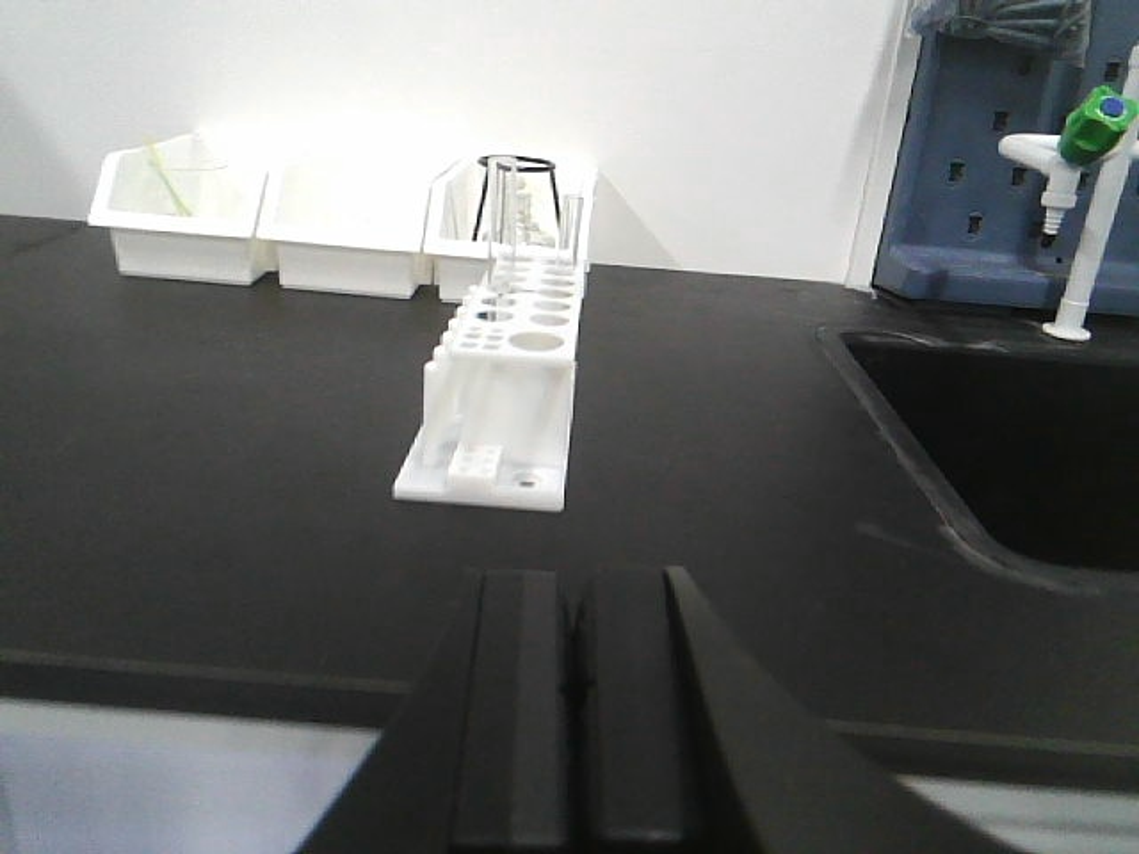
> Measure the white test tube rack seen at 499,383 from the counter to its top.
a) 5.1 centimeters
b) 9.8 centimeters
b) 9.8 centimeters
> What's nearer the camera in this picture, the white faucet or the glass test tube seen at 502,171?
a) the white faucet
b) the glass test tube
a) the white faucet
